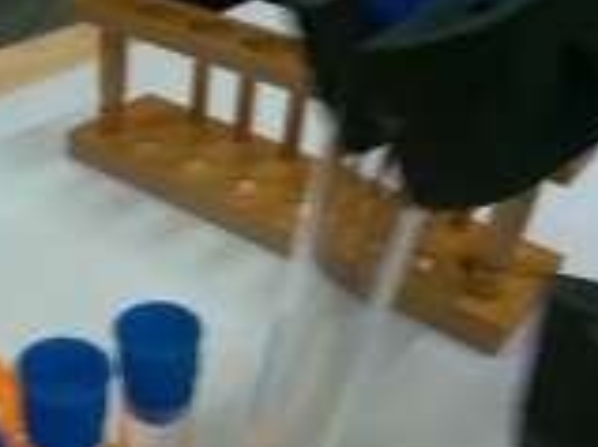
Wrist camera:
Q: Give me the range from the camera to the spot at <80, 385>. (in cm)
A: 12.8 cm
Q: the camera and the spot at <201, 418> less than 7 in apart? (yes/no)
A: no
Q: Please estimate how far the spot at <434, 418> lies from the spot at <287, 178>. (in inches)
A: 5.9 in
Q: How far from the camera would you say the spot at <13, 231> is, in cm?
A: 36.7 cm
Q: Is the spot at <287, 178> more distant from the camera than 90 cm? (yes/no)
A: no
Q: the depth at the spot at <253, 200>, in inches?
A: 15.2 in
